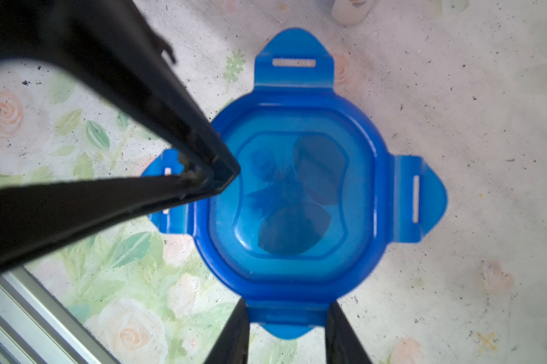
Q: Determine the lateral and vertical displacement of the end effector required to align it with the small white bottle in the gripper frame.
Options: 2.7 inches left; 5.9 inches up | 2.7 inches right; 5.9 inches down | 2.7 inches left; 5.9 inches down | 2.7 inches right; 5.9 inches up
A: 2.7 inches right; 5.9 inches up
